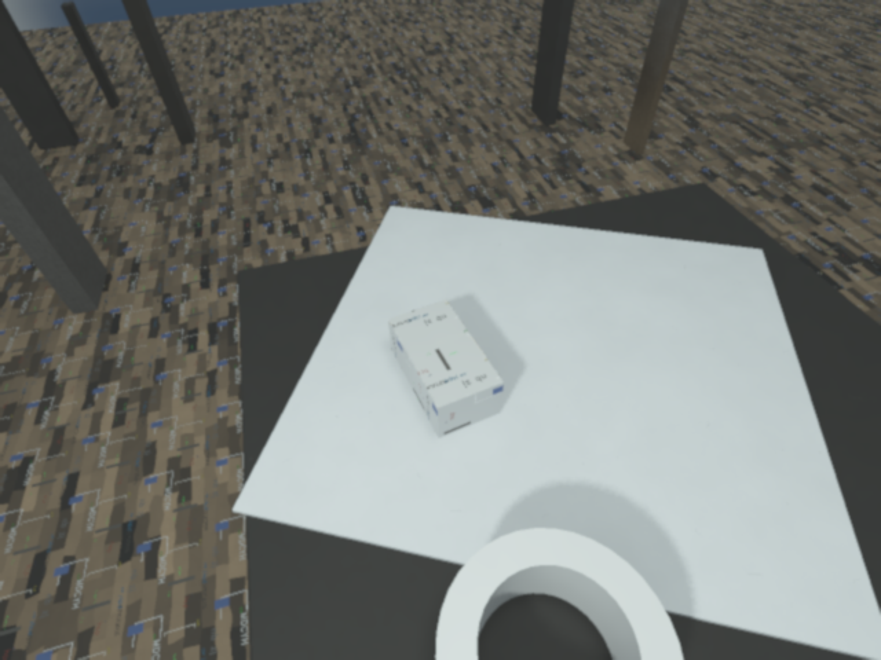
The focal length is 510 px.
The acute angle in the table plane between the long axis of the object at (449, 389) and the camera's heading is 24°.
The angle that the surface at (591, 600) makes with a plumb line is 0°.
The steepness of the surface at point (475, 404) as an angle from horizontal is 90°.
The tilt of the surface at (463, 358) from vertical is 90°.
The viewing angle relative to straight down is 43°.
